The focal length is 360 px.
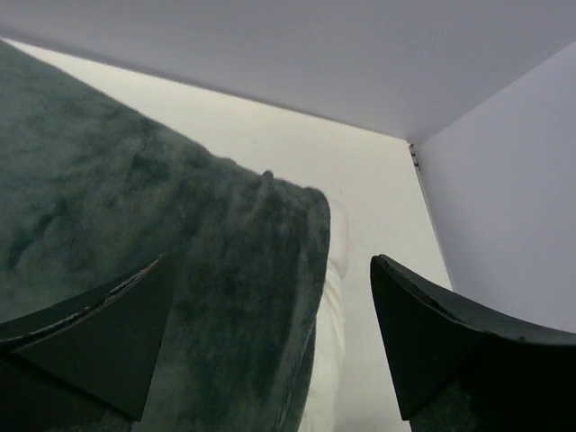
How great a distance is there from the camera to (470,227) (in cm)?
80.0

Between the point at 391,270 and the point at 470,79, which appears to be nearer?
the point at 391,270

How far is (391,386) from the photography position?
596 millimetres

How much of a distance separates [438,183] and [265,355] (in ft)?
2.405

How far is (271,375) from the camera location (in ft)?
0.956

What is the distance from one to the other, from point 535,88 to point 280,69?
1.648ft

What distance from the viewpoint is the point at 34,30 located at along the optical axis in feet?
1.639

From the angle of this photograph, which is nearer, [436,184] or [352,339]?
[352,339]

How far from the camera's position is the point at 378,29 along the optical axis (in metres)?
0.560

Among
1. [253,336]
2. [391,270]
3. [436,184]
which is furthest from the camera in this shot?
[436,184]

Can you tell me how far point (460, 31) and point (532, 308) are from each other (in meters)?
0.524

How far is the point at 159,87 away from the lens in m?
0.598

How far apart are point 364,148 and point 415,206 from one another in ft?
0.582

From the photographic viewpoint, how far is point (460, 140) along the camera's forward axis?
83.3 cm

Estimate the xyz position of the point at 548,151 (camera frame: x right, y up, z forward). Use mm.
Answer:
(500, 126, 670)

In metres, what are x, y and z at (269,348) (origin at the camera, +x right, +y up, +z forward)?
(-0.011, -0.109, 0.300)

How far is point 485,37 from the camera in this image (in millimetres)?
597
